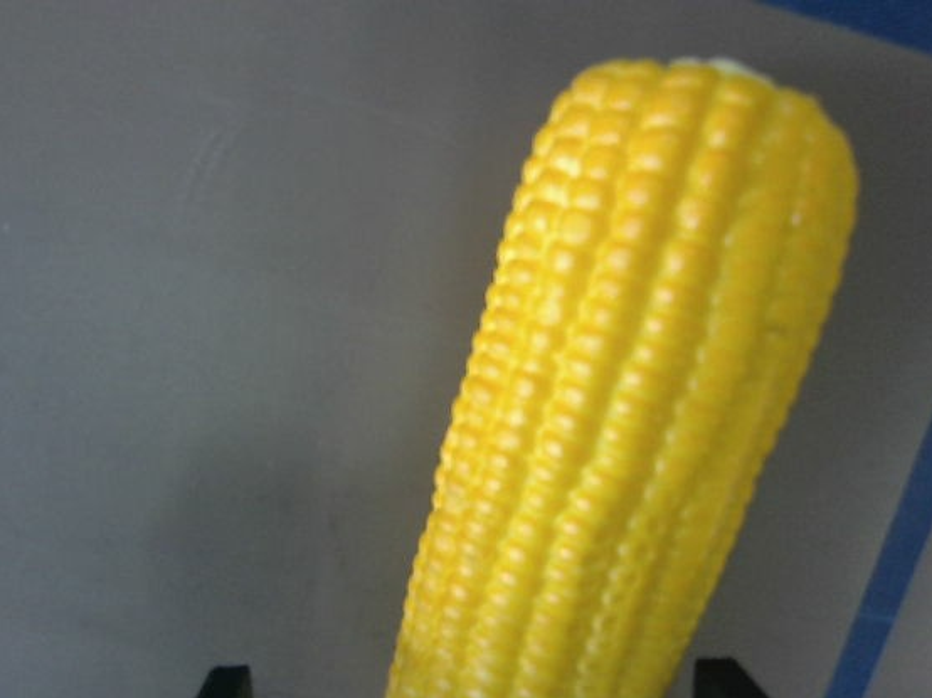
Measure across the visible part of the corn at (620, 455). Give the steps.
True span: about 4.7 cm
Opposite edges: (453, 407), (750, 493)
Span in the image = sqrt((750 - 453)^2 + (493 - 407)^2) = 309 px
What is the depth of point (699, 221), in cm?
10.1
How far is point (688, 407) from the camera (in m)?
0.106
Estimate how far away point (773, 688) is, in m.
0.178
